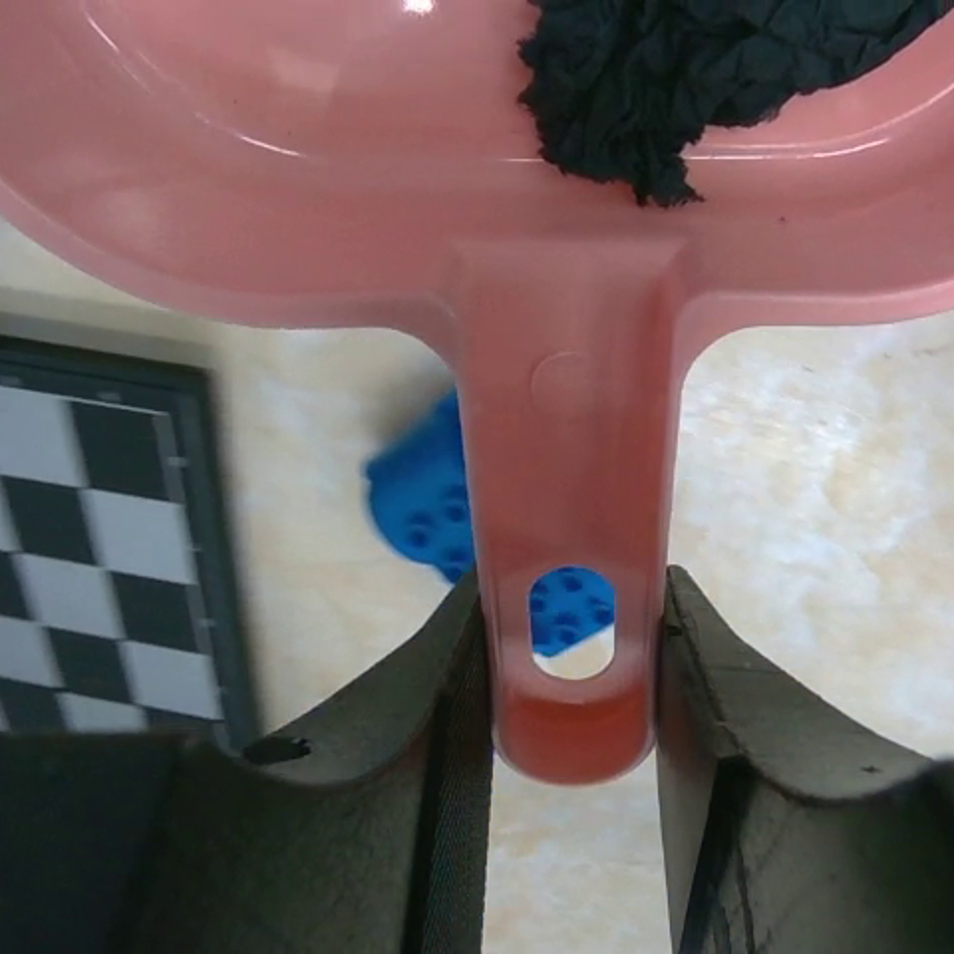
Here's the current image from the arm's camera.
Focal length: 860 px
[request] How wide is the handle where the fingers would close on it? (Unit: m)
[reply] Approx. 0.026 m
